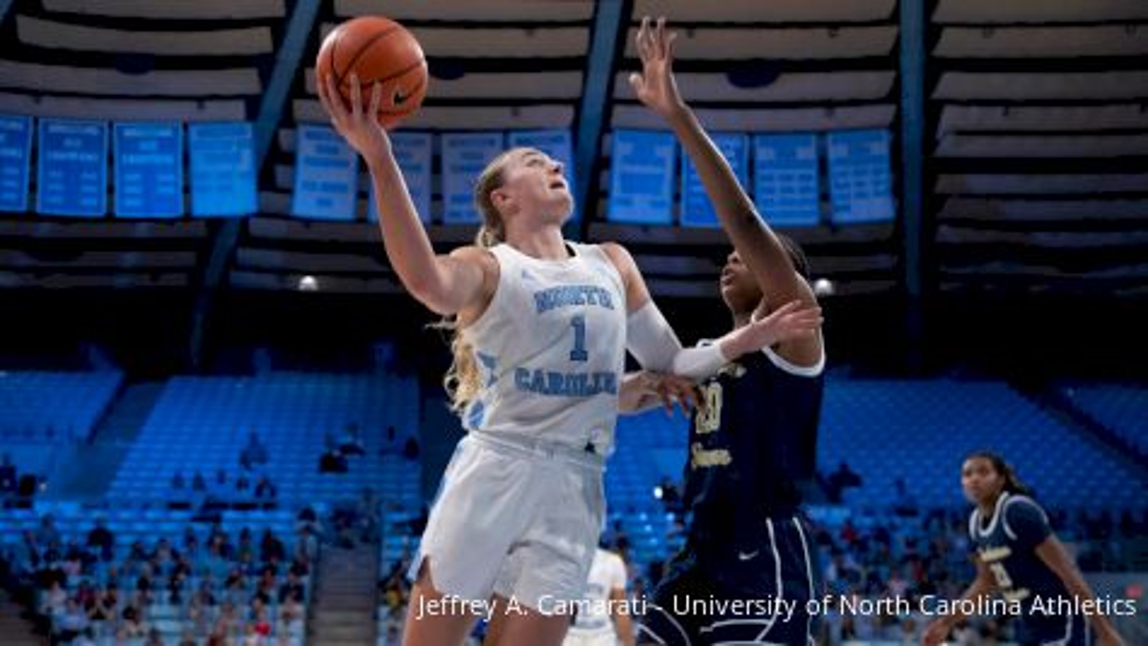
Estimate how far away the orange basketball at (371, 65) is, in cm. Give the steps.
Edge pixels: (336, 26), (419, 108)
True span: about 30.5 cm
Span in the image = sqrt((419 - 336)^2 + (108 - 26)^2) = 117 px
Focal length: about 1340 px
Distance = focal length * true span / span in the image = 1340 * 30.5 / 117 = 349.3 cm
